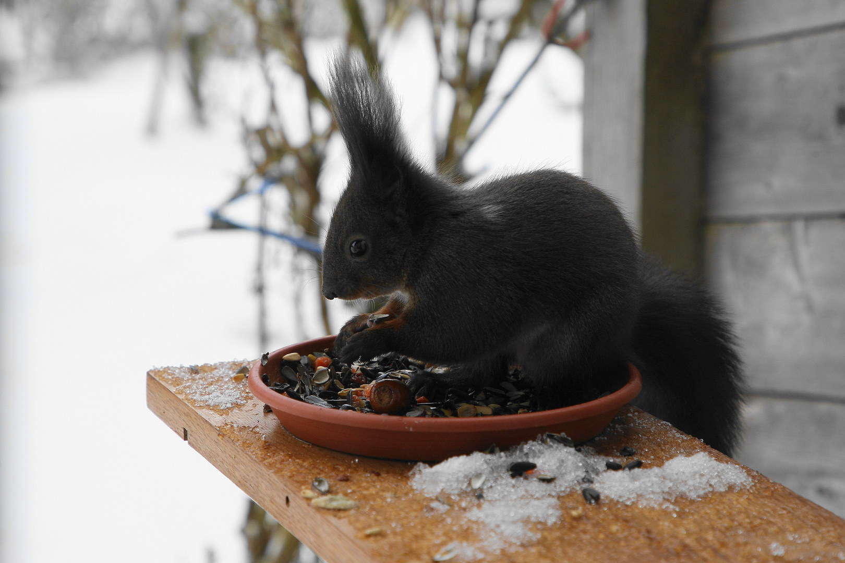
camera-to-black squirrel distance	0.479 m
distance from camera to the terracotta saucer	0.433 m
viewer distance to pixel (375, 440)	0.447 m
